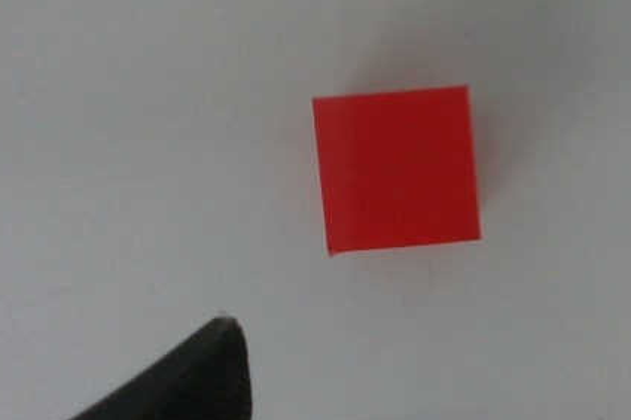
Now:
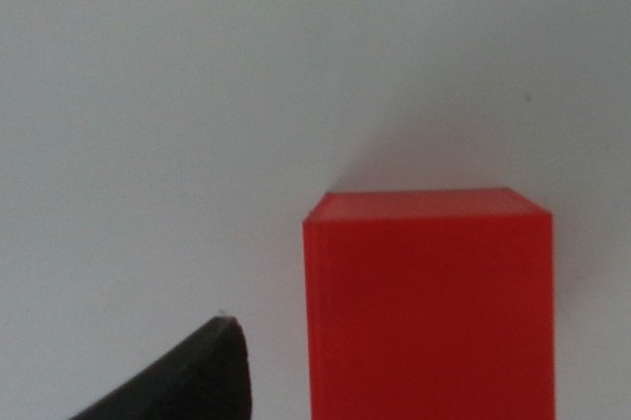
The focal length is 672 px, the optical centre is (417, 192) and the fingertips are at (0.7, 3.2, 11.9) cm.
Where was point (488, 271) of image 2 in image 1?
[430, 127]
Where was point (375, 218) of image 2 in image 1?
[357, 95]
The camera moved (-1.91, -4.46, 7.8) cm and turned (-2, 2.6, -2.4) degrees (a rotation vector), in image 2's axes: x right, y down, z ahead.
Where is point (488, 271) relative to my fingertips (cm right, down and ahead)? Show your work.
Match in image 1: (430, 127)
Lens distortion: small
With the camera's turn undone = (430, 127) rotated by (2, -2.6, 2.4) degrees = (403, 103)
Parallax in y = 103 - 271 = -168 px
Pixels from centre = 103 - 192 = -89 px
Depth = (focal length × move down - pixels from centre × move ahead) / parallax = (672 × (-4.46) - (-89) × 7.8) / (-168) = (-2997.12 - (-694.2)) / (-168) = -2302.92 / (-168) = 13.7 cm
Right of the camera = (x - centre x) × depth / focal length = (488 - 417) × 13.7 / 672 = 1.4 cm
Down from the camera = (y - centre y) × depth / focal length = (271 - 192) × 13.7 / 672 = 1.6 cm
From the fingertips = (right, down, depth) - fingertips = (1.4, 1.6, 13.7) - (0.7, 3.2, 11.9) = (0.7, -1.6, 1.8) cm
Between the fingers? no
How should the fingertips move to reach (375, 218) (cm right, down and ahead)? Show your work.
Match in image 1: (357, 95)
Lens distortion: small
With the camera's turn undone = (357, 95) rotated by (2, -2.6, 2.4) degrees = (330, 67)
Parallax in y = 67 - 218 = -151 px
Pixels from centre = 67 - 192 = -125 px
Depth = (focal length × move down - pixels from centre × move ahead) / parallax = (672 × (-4.46) - (-125) × 7.8) / (-151) = (-2997.12 - (-975)) / (-151) = -2022.12 / (-151) = 13.4 cm
Right of the camera = (x - centre x) × depth / focal length = (375 - 417) × 13.4 / 672 = -0.8 cm
Down from the camera = (y - centre y) × depth / focal length = (218 - 192) × 13.4 / 672 = 0.5 cm
From the fingertips = (right, down, depth) - fingertips = (-0.8, 0.5, 13.4) - (0.7, 3.2, 11.9) = (-1.5, -2.7, 1.5) cm
Between the fingers? no
